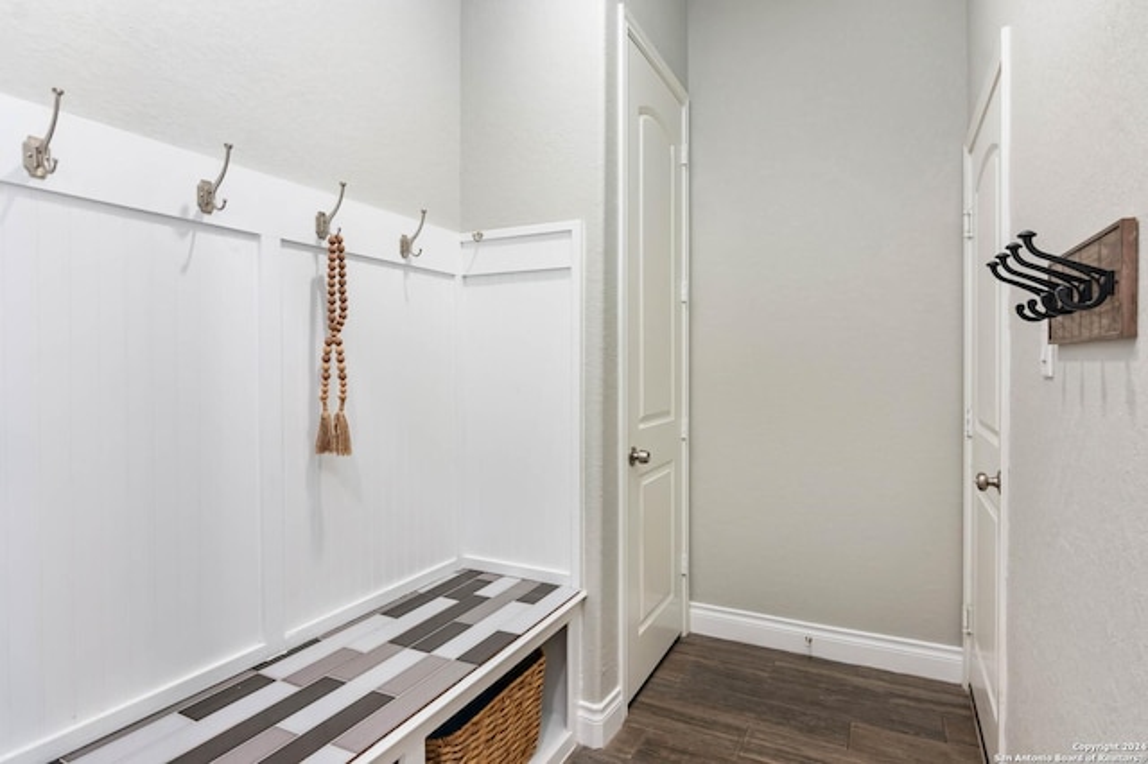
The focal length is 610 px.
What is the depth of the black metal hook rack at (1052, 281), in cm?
79.7
